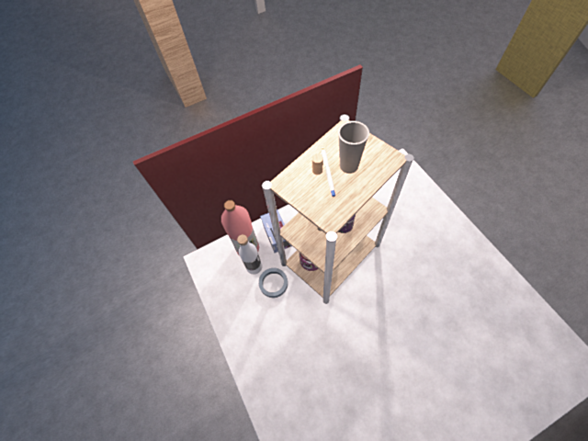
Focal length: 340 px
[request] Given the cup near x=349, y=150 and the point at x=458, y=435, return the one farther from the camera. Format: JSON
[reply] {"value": "point at x=458, y=435"}
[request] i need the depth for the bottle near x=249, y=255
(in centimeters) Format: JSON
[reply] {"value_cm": 110.8}
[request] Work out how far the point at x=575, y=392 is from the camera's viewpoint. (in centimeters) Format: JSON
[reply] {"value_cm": 100.5}
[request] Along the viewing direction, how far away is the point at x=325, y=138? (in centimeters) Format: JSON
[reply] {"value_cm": 87.3}
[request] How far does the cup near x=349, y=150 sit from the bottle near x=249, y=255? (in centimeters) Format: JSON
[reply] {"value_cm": 52.9}
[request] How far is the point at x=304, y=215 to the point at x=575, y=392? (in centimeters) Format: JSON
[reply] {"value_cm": 98.1}
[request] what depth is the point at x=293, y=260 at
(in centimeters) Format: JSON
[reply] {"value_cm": 124.4}
